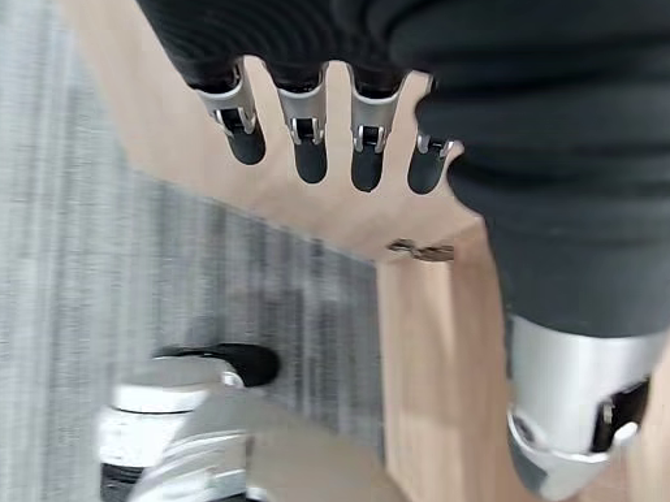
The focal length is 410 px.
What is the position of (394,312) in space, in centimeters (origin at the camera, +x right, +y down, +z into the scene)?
(10.1, 10.4, 67.3)

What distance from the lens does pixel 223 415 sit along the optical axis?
218 mm

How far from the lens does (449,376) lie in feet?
2.18

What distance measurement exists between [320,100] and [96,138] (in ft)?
1.99

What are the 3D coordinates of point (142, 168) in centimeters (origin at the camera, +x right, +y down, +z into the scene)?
(-27.5, -11.7, 59.9)

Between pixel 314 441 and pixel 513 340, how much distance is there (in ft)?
0.48

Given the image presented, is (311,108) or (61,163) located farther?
(61,163)

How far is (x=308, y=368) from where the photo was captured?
66.4 cm

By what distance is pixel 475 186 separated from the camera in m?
0.06

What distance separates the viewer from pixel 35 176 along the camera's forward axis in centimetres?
59.7

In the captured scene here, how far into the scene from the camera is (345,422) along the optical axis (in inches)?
26.25

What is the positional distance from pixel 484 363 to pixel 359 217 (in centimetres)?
35.7

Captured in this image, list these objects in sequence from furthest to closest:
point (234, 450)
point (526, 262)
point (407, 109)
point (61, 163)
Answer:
point (61, 163) → point (407, 109) → point (234, 450) → point (526, 262)

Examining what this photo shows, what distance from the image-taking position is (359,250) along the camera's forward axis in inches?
26.15

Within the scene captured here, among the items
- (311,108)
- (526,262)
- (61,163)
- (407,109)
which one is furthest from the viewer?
(61,163)

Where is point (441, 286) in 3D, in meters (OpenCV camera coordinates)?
(0.182, 0.061, 0.687)

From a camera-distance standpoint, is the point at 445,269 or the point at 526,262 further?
the point at 445,269

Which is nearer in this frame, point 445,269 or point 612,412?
point 612,412

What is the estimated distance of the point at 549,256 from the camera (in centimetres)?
5.6

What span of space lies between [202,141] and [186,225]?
0.22 meters

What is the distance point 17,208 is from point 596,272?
714 mm

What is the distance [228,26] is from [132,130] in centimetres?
47.4

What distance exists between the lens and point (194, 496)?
0.553 feet
